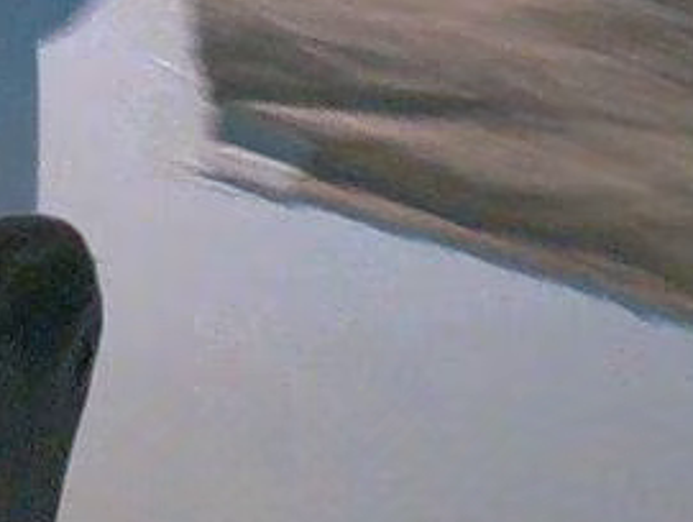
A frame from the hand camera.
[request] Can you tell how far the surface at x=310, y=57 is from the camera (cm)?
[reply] 40.6 centimeters
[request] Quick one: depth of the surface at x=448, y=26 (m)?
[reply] 0.383 meters
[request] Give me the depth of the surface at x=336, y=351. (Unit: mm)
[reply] 506 millimeters
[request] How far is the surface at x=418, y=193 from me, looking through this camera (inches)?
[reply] 17.2 inches
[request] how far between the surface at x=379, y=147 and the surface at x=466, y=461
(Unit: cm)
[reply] 17.5 centimeters
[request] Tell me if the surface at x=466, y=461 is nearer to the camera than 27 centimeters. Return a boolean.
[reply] false
